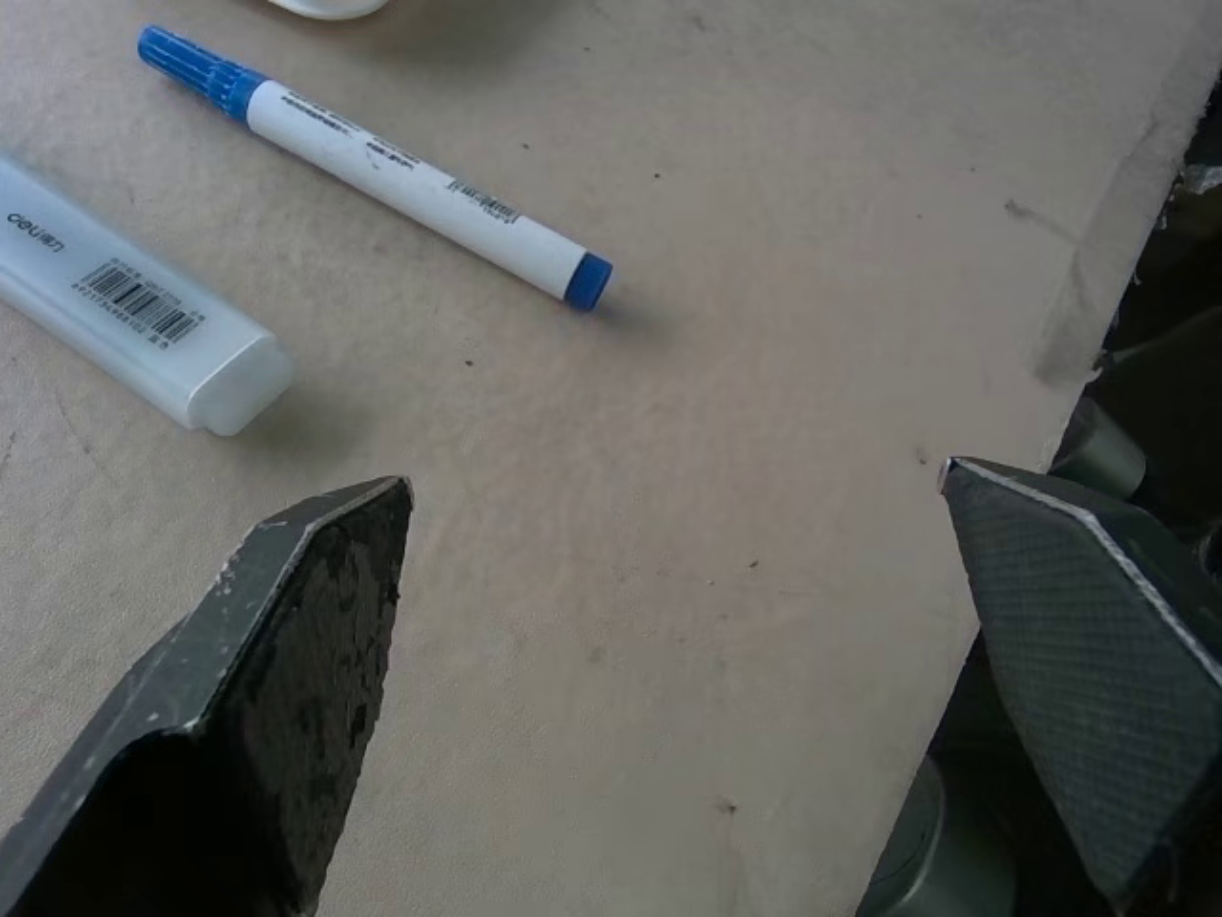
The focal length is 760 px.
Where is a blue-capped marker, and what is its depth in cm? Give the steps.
Position in the image: (281, 115)
Edge pixels: (139, 37), (602, 289)
Size in the image = √((602 − 139)² + (289 − 37)²) = 527 px
True size ≈ 13.2 cm
Distance = focal length × true size / size in the image = 760 × 13.2 / 527 = 19.0 cm
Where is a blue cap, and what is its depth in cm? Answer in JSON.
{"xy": [193, 65], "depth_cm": 18.2}
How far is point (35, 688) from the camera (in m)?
0.128
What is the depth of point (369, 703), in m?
0.086
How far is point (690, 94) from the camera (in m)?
0.229
